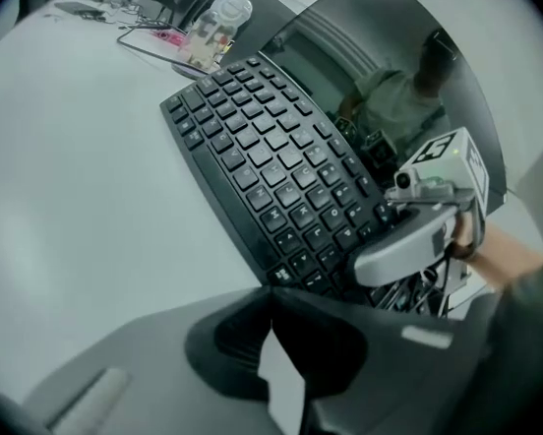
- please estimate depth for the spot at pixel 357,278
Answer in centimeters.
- Approximately 8.6 cm.
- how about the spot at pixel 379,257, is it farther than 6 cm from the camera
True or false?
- True
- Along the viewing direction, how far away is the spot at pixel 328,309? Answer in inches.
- It's about 2.6 in away.
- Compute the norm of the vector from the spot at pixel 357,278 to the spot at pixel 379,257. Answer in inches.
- roughly 0.8 in
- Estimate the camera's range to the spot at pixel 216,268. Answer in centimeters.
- It's roughly 9.7 cm from the lens.
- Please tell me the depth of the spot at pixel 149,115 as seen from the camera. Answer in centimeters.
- It's about 10.3 cm away.
